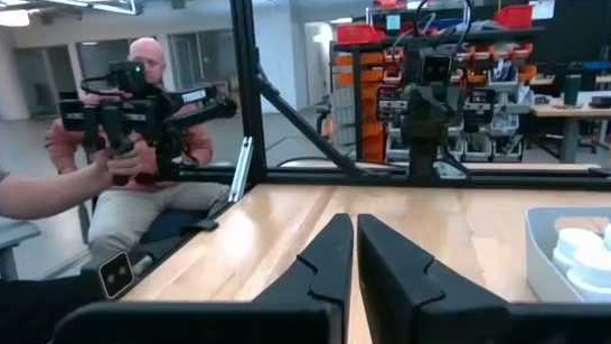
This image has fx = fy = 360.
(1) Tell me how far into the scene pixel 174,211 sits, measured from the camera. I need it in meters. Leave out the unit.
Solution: 1.661
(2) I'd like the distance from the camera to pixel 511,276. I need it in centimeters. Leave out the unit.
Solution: 41.8
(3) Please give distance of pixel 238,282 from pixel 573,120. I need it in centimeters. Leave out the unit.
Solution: 250.5
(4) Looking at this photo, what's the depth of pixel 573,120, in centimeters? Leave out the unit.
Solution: 217.8
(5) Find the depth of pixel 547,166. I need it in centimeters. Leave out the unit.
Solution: 76.1
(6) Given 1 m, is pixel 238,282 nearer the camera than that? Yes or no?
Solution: Yes.
